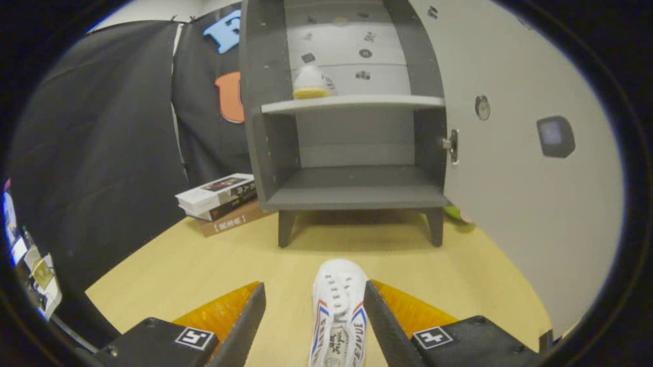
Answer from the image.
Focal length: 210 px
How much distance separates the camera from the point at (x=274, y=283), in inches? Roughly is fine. 12 inches.
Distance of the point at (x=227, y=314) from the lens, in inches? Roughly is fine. 3 inches.
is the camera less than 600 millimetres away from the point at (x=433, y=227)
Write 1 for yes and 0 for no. 1
